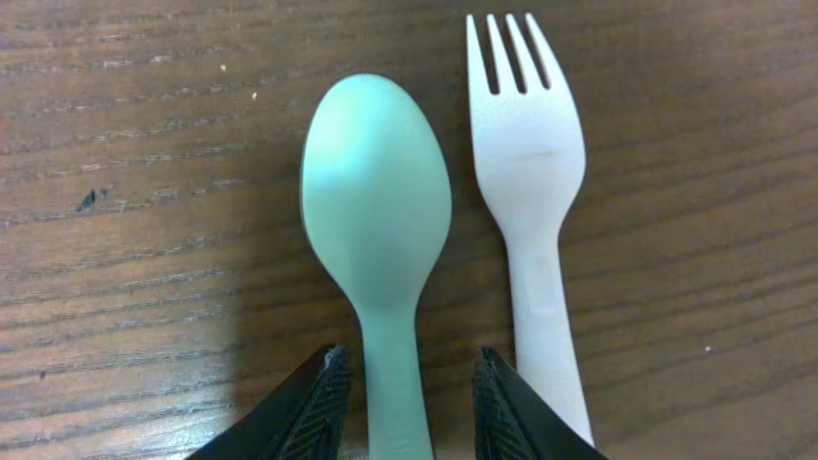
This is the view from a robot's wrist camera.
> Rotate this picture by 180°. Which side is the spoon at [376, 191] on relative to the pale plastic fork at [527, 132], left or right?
Right
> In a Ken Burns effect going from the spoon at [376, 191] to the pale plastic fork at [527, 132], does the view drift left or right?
Right
